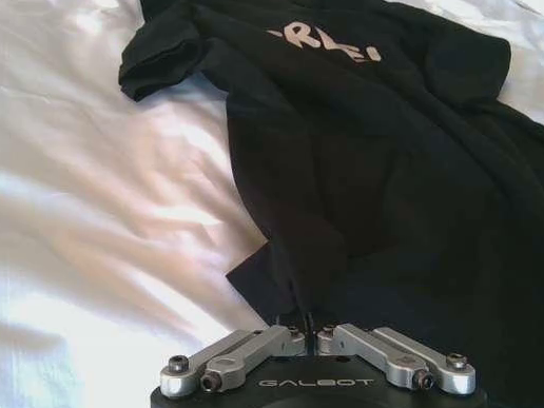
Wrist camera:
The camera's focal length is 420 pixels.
The camera depth at point column 143, row 280 is 24 centimeters.
Point column 90, row 81 is at a depth of 39 centimeters.
By my estimate, point column 153, row 355 is 21 centimeters from the camera.
Of the pair point column 241, row 61 and point column 14, row 279, the one farther out is point column 241, row 61.
Point column 402, row 171 is at a depth of 36 centimeters.
The camera is separated from point column 501, row 221 by 34 centimeters.
